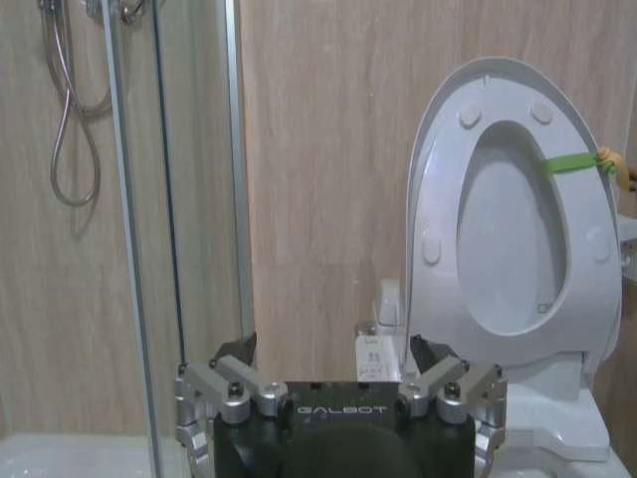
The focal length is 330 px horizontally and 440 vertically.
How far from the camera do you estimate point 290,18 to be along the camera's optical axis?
2.954ft

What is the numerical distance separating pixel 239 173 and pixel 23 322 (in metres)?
0.843

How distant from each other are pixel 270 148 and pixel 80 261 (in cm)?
69.2

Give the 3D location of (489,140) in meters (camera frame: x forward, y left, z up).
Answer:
(0.660, -0.352, 0.157)

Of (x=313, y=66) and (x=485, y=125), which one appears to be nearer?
(x=485, y=125)

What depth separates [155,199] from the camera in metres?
0.981

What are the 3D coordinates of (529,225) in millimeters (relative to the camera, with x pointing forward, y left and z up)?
(653, -432, 25)

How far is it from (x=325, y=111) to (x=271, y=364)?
0.601 meters

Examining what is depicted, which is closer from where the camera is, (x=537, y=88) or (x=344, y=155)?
(x=537, y=88)

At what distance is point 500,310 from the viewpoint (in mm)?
667

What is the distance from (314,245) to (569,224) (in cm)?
61.8

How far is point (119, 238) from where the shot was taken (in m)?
1.021

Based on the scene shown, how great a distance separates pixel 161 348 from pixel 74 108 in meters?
0.631

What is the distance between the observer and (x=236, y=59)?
34.96 inches

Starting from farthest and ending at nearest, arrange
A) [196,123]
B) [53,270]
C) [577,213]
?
[53,270] → [196,123] → [577,213]

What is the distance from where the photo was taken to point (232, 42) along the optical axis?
0.883 m

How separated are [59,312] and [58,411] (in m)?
0.265

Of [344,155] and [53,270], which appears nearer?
[344,155]

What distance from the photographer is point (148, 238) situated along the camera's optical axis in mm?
1001

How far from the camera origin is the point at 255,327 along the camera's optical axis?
3.278 ft

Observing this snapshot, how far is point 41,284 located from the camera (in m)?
1.053

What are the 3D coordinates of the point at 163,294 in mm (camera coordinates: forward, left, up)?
(1023, 496, -126)

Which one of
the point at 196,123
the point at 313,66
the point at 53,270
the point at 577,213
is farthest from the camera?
the point at 53,270
